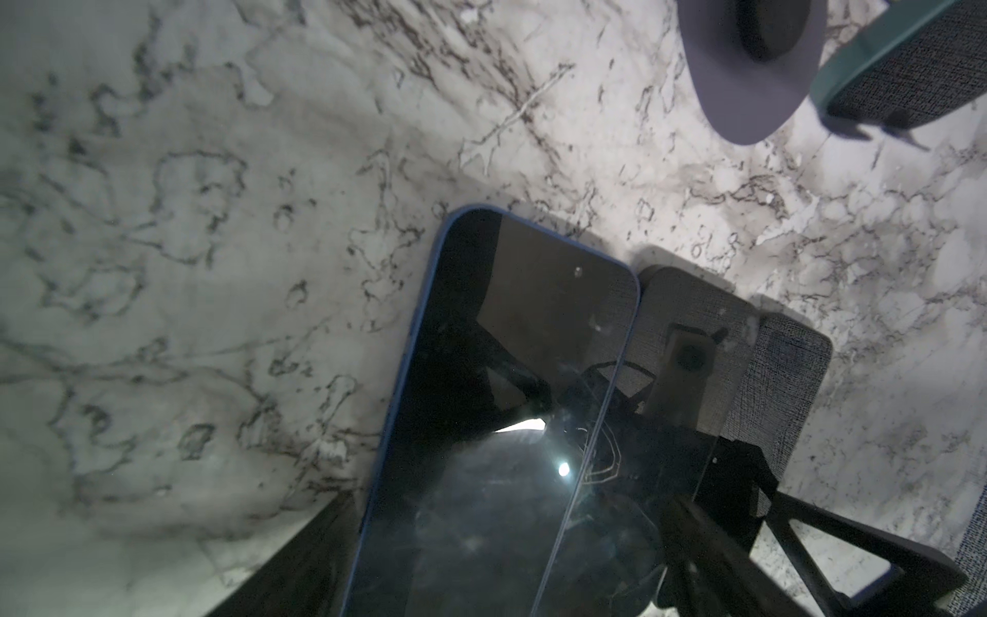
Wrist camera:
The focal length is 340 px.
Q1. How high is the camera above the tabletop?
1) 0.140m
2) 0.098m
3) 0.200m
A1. 2) 0.098m

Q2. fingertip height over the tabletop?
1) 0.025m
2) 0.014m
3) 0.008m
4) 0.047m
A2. 1) 0.025m

